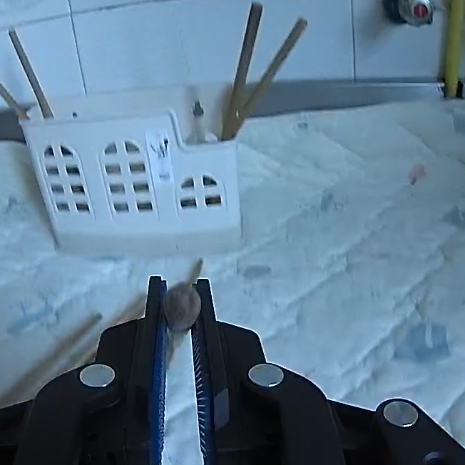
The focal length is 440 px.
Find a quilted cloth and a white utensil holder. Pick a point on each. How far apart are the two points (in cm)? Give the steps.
Quilted cloth: pixel (381, 274), depth ~ 33.7 cm
White utensil holder: pixel (132, 177), depth ~ 38.4 cm
Gap in the image plane ~ 22.8 cm
Depth gap = 38.4 - 33.7 = 4.7 cm
Straight-line distance = sqrt(gap in the image plane**2 + depth gap**2) = sqrt(22.8**2 + 4.7**2) = 23.3 cm
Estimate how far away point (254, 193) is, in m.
0.493
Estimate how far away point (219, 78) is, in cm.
50.9
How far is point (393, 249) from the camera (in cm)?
36.2
